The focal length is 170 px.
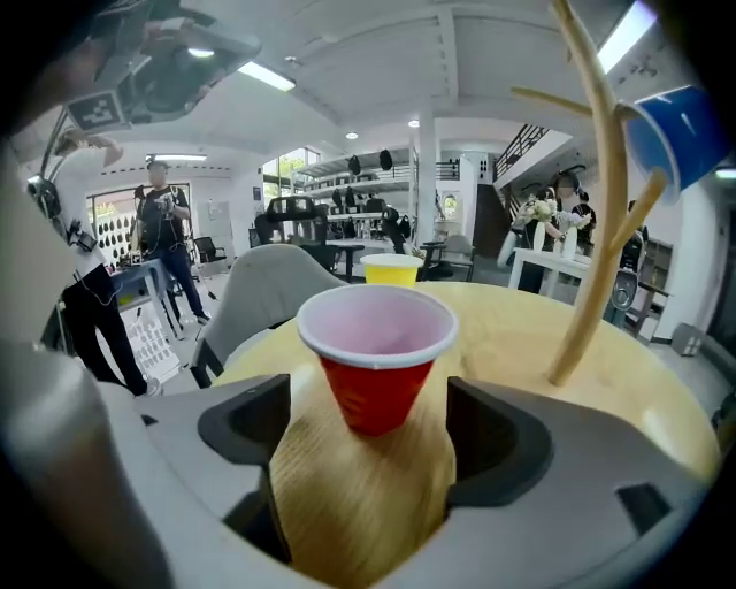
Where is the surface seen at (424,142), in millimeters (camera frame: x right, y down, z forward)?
(871, -2199, 2021)

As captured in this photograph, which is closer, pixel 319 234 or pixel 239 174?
pixel 319 234

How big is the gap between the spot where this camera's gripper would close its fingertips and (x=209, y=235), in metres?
5.596

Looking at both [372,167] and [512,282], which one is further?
[372,167]

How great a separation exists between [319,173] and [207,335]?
10.498ft

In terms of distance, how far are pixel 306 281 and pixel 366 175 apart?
2.318 meters

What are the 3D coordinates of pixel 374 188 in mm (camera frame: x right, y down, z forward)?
(126, -1481, 2272)

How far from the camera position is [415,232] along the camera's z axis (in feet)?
8.034

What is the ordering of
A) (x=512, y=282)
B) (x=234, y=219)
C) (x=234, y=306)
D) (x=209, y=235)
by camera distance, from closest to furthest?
(x=234, y=306)
(x=512, y=282)
(x=209, y=235)
(x=234, y=219)

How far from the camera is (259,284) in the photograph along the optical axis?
1.757ft

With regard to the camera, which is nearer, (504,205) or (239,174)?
(239,174)

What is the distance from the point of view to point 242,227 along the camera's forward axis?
4.516 metres

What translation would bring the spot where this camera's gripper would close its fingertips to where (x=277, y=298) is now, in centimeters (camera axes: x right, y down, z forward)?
(-30.1, -3.0, 46.8)

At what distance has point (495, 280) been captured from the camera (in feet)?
7.856

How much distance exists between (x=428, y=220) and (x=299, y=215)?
188.6cm

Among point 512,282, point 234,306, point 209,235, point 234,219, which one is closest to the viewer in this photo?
point 234,306

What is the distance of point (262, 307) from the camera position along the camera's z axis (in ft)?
1.778

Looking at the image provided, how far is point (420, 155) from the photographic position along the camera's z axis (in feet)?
6.933

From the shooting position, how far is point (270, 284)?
0.561 meters

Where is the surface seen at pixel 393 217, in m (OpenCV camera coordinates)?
(0.306, -0.799, 1.786)

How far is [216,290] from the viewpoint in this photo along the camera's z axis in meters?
2.946

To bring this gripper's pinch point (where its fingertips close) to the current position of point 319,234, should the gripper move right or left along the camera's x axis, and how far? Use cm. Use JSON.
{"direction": "left", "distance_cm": 33.1}

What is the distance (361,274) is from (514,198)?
228.97 inches

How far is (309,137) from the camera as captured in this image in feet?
8.958

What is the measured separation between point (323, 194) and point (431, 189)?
167.9 cm

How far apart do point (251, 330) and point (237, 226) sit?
18.335 ft
